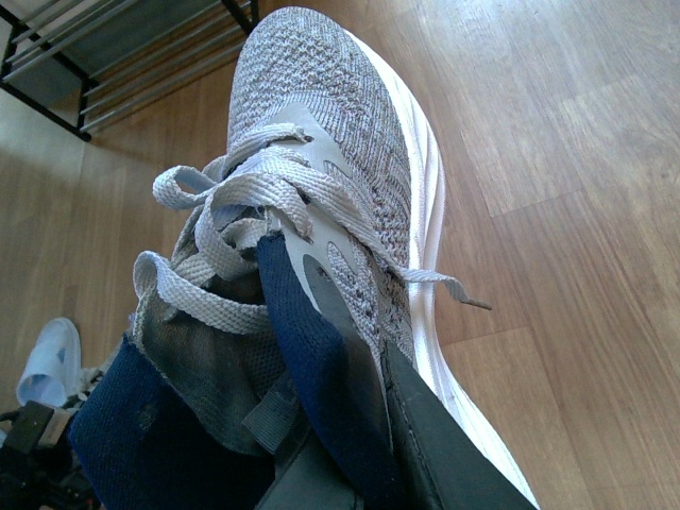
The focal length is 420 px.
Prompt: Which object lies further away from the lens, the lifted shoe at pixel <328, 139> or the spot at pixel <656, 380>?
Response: The spot at pixel <656, 380>.

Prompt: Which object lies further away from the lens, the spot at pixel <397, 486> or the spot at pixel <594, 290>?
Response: The spot at pixel <594, 290>.

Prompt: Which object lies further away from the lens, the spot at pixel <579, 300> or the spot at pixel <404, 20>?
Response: The spot at pixel <404, 20>.

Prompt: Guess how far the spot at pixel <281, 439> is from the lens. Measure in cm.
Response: 8.5cm.

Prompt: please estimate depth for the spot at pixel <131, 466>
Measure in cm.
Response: 8.3cm.

